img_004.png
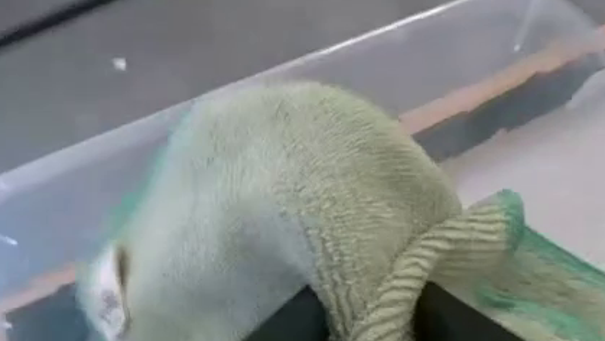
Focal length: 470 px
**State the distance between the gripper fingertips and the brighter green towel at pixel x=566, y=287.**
2 inches

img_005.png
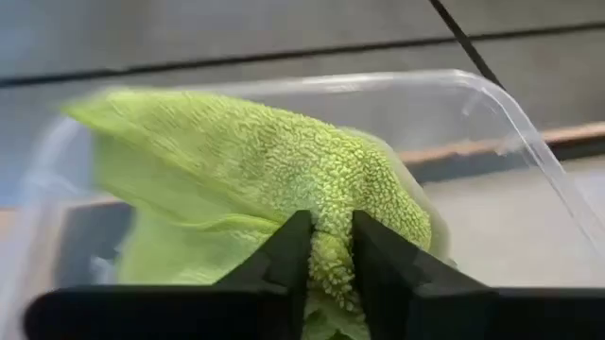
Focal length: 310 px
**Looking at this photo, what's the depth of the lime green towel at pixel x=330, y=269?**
3 inches

